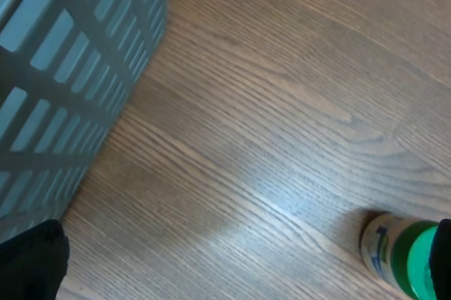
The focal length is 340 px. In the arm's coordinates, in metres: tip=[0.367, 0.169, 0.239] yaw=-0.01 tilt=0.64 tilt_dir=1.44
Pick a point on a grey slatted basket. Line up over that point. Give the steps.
Grey slatted basket: at (22, 64)
Spot straight below the gripper: (210, 199)
Offset right in the picture ~ -0.072 m
Offset up in the picture ~ 0.055 m
Picture right, in the arm's axes = (cos(yaw), sin(yaw)) = (cos(-0.01), sin(-0.01)) = (1.000, -0.010)
Picture up, in the arm's axes = (-sin(yaw), cos(yaw)) = (0.010, 1.000)
Move = offset right * picture right + offset up * picture up = -0.072 * (1.000, -0.010) + 0.055 * (0.010, 1.000) = (-0.071, 0.056) m
New position = tip + move = (0.367, 0.169) + (-0.071, 0.056) = (0.296, 0.225) m
Length of the move = sqrt((-0.071)**2 + 0.056**2) = 0.090 m
Lined up before moving (within 0.02 m)? 0.090 >= 0.02, so no
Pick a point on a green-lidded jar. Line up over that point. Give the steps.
Green-lidded jar: at (396, 238)
Spot straight below the gripper: (210, 199)
Offset right in the picture ~ 0.153 m
Offset up in the picture ~ -0.028 m
Picture right, in the arm's axes = (cos(yaw), sin(yaw)) = (cos(-0.01), sin(-0.01)) = (1.000, -0.010)
Picture up, in the arm's axes = (-sin(yaw), cos(yaw)) = (0.010, 1.000)
Move = offset right * picture right + offset up * picture up = 0.153 * (1.000, -0.010) + (-0.028) * (0.010, 1.000) = (0.153, -0.030) m
New position = tip + move = (0.367, 0.169) + (0.153, -0.030) = (0.520, 0.139) m
Length of the move = sqrt(0.153**2 + (-0.030)**2) = 0.156 m
Lined up before moving (within 0.02 m)? 0.156 >= 0.02, so no
